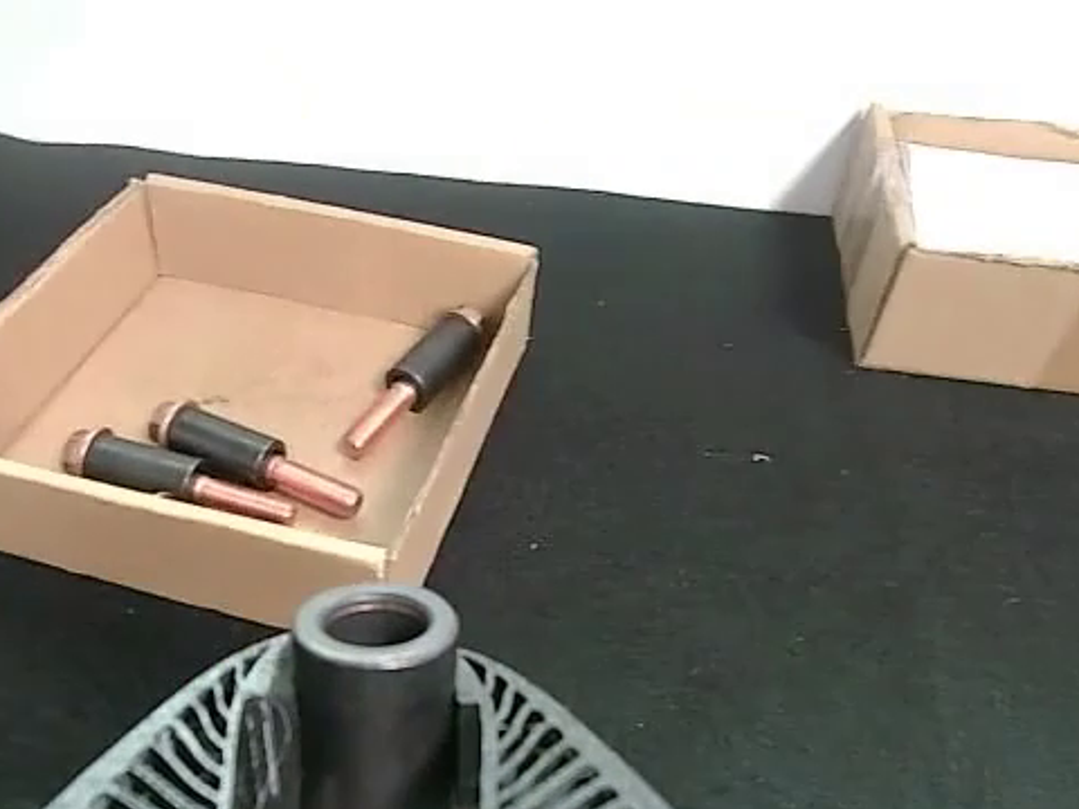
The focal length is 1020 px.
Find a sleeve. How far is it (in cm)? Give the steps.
Pixel: (369, 751)
Edge pixels: (302, 749), (452, 749)
Span in pixels = 452 - 302 = 150 px
True span: about 1.8 cm
Distance = focal length * true span / span in pixels = 1020 * 1.8 / 150 = 12.2 cm
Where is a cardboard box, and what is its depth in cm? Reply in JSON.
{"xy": [97, 517], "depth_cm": 28.6}
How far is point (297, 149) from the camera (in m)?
0.474
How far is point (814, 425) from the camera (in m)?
0.359
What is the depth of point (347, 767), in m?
0.119
